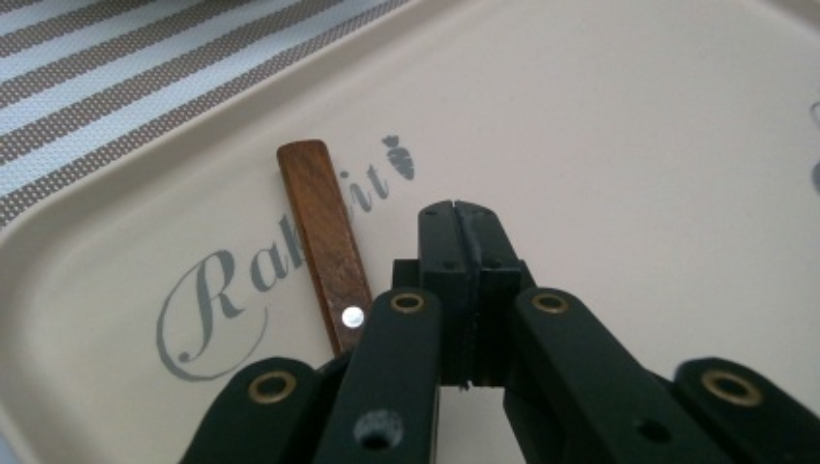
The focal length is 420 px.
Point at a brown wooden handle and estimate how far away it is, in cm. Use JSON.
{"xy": [308, 174], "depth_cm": 13.3}
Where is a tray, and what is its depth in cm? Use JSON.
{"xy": [608, 118], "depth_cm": 18.0}
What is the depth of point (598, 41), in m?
0.204
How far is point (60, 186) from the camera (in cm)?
13.1
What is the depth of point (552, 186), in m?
0.158
